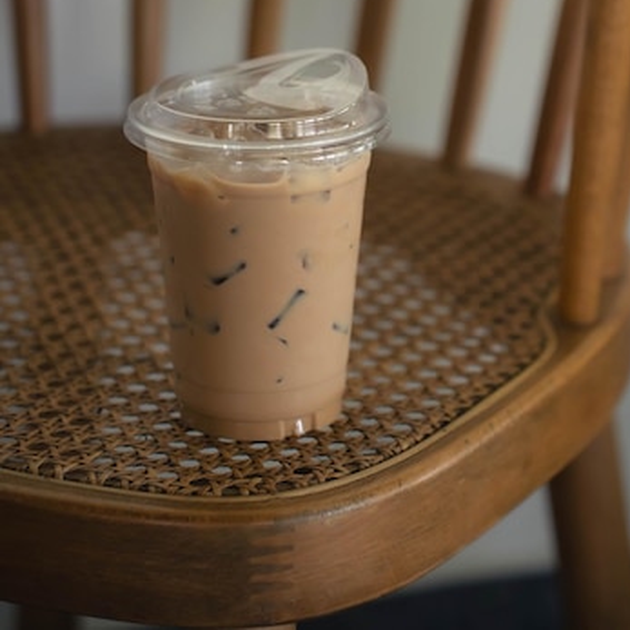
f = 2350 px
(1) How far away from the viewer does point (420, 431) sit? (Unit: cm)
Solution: 88.6 centimetres
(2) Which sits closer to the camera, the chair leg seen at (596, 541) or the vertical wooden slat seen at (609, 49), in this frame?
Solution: the vertical wooden slat
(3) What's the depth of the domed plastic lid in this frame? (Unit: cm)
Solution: 84.0 centimetres
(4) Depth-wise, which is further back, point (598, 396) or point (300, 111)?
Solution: point (598, 396)
